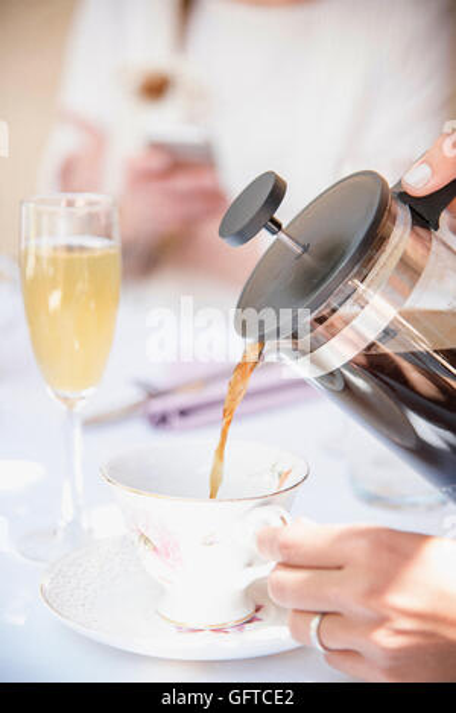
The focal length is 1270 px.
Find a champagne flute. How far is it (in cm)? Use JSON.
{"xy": [70, 327], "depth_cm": 73.2}
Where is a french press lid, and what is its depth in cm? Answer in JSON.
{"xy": [303, 247], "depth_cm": 60.9}
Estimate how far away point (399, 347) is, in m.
0.596
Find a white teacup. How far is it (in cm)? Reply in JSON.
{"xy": [202, 523], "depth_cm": 55.9}
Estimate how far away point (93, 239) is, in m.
0.721
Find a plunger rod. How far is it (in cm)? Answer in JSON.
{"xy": [285, 236], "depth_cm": 60.9}
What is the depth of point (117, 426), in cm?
88.5
